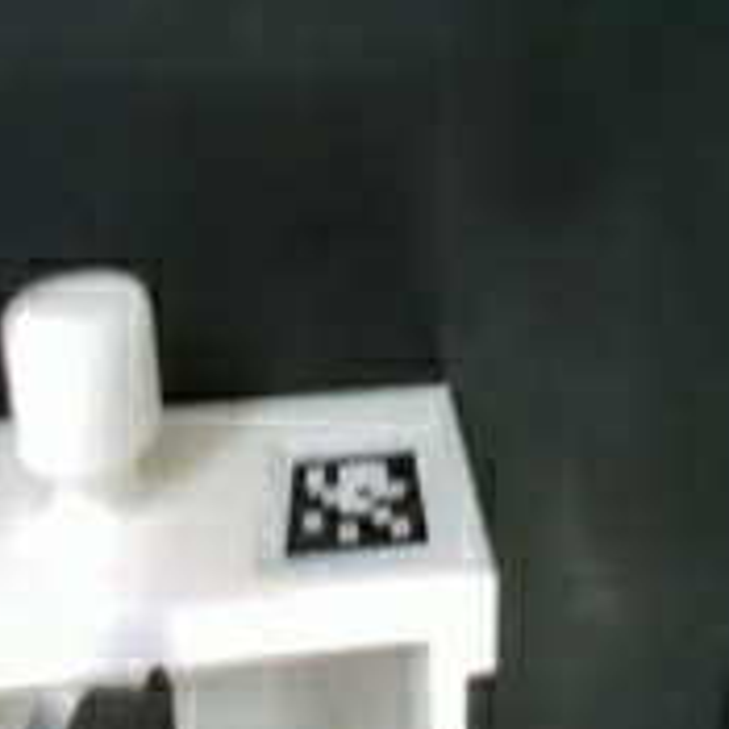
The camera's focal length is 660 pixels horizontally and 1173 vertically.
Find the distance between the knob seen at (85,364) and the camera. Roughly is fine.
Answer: 9 centimetres.
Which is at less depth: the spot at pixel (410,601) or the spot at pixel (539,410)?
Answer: The spot at pixel (410,601).
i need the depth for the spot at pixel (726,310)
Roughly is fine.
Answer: 12 centimetres.
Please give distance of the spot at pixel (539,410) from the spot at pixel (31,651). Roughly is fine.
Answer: 9 centimetres.
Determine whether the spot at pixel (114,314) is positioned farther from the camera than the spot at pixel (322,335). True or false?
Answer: False.
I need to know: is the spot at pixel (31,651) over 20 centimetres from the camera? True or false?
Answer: False.
